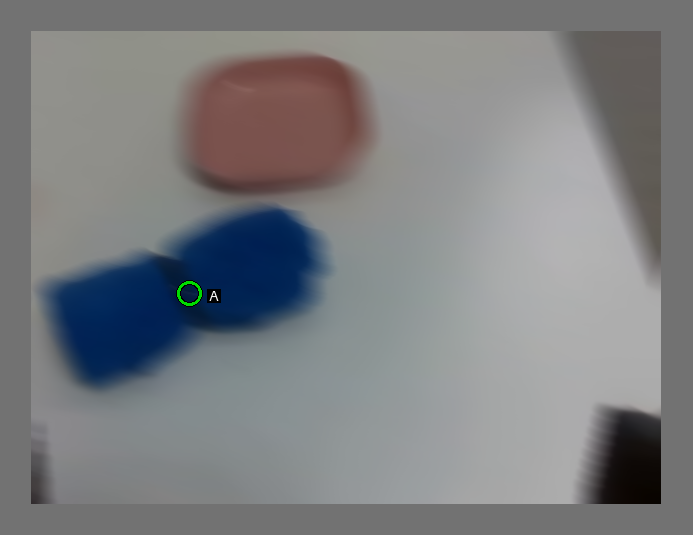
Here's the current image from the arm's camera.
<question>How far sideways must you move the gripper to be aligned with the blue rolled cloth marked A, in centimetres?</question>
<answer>6.4 cm to the left</answer>
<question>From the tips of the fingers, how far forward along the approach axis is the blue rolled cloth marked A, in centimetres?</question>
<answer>approx. 27.1 cm</answer>
